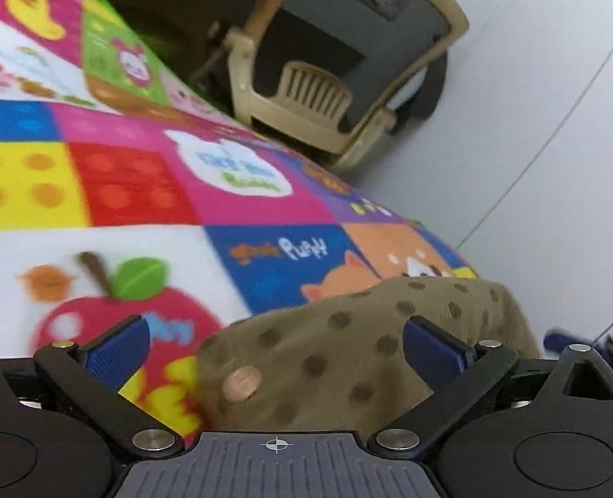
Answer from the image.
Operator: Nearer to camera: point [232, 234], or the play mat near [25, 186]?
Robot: the play mat near [25, 186]
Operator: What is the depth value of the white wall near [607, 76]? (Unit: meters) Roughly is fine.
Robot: 0.63 meters
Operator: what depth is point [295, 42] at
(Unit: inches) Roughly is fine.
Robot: 34 inches
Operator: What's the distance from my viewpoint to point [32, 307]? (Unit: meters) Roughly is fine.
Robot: 0.19 meters
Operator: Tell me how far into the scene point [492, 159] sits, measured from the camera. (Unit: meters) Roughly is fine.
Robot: 0.86 meters
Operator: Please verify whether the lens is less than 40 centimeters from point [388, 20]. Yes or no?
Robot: no
